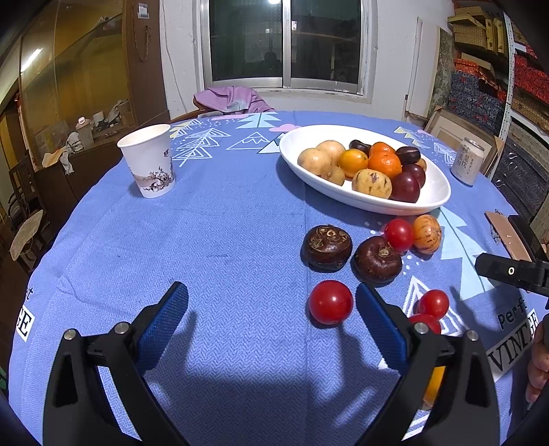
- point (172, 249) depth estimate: 182 mm
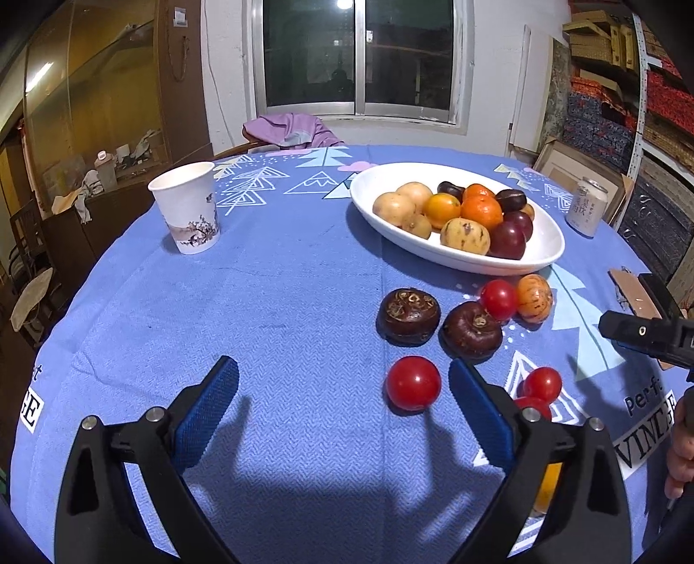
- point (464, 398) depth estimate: 92 mm
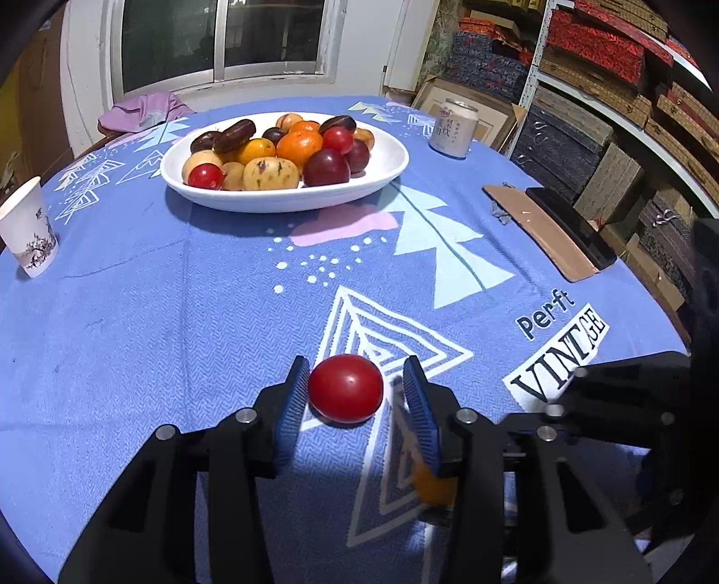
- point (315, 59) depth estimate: 1059 mm
